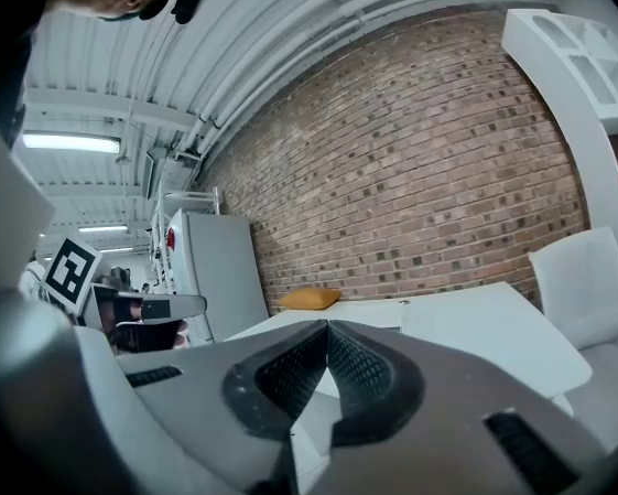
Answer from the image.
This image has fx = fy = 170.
**Question:** Does pixel x=172, y=251 appear closer to the camera than pixel x=413, y=320 in this picture?
**Answer:** Nope

**Question:** Depth reading at pixel x=416, y=301? Tell me briefly.
**Answer:** Around 66.2 centimeters.

**Question:** Which one is farther, camera-wise: pixel x=290, y=276 or pixel x=435, y=232? Tell me briefly.
**Answer:** It's pixel x=290, y=276.

**Question:** How far is it from pixel x=172, y=251 over to pixel x=305, y=122? Tell me briefly.
**Answer:** It comes to 139.7 centimeters.

**Question:** How far does the camera sit from pixel x=305, y=122? Tell me briefly.
**Answer:** 104.0 centimeters or so.

**Question:** Taking depth into account, what's the distance between pixel x=388, y=161 and pixel x=435, y=232? Tell me briefly.
**Answer:** Just about 43.5 centimeters.

